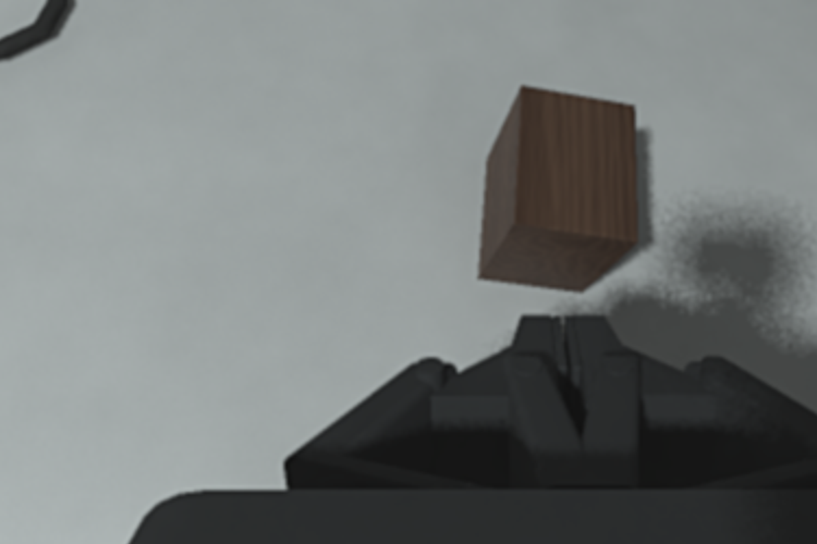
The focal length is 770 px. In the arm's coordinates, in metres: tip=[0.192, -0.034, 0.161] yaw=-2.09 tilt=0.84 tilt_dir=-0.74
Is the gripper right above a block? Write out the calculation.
Block: at (558, 192)
Spot straight below the gripper: (454, 442)
Error right in the picture ≈ 0.021 m
Error up in the picture ≈ 0.065 m
Picture right, in the arm's axes = (cos(yaw), sin(yaw)) = (cos(-2.09), sin(-2.09)) = (-0.496, -0.868)
Picture up, in the arm's axes = (-sin(yaw), cos(yaw)) = (0.868, -0.496)
Move = error right · picture right + error up · picture up = 0.021 · (-0.496, -0.868) + 0.065 · (0.868, -0.496) = (0.046, -0.050) m
New position = tip + move = (0.192, -0.034) + (0.046, -0.050) = (0.238, -0.084) m
Length of the move = √(0.046² + (-0.050)²) = 0.068 m
Lined up (within 0.02 m)? 0.068 ≥ 0.02, so no
